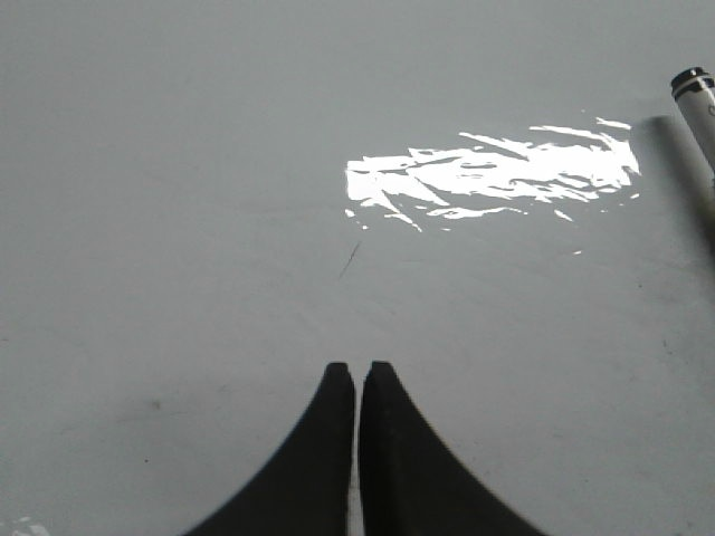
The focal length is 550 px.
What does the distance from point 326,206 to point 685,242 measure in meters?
0.143

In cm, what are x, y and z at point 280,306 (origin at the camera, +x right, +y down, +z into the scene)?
(-2.8, 2.2, 19.9)

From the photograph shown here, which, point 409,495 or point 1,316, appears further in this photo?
point 1,316

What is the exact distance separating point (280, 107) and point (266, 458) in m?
0.137

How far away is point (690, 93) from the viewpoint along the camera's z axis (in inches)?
8.70

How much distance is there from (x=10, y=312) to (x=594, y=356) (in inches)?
8.13

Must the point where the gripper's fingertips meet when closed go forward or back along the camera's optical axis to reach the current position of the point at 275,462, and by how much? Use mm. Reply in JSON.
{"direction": "back", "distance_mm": 40}

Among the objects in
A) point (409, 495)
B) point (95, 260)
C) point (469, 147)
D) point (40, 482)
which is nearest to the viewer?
point (409, 495)

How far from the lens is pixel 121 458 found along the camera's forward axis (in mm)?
179

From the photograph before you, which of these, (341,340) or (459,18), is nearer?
(341,340)

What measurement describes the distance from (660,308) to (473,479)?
0.168m

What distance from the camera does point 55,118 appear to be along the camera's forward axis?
8.81 inches

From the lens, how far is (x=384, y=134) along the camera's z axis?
0.758 feet

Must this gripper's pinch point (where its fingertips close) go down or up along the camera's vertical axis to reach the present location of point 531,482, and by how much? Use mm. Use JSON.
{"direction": "down", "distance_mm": 44}

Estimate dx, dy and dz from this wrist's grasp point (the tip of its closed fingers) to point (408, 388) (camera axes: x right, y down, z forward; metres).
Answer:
(0.018, 0.016, 0.074)

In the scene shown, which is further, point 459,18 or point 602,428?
point 459,18

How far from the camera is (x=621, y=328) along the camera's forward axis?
8.00 inches

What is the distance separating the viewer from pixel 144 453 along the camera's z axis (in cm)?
17.9

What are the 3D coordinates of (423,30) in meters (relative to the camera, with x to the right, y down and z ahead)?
(0.030, -0.098, 0.252)

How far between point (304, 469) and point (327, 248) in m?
0.138

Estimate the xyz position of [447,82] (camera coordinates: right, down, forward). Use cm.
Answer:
(3.9, -7.2, 24.3)

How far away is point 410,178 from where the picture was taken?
0.224 m

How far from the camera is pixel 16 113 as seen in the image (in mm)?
224

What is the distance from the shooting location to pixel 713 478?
0.181 metres

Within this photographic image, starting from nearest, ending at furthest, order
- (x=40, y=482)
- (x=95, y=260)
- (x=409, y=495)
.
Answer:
(x=409, y=495)
(x=40, y=482)
(x=95, y=260)

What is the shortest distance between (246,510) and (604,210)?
0.201 metres

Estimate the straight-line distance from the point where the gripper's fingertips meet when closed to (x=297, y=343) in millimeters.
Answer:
81
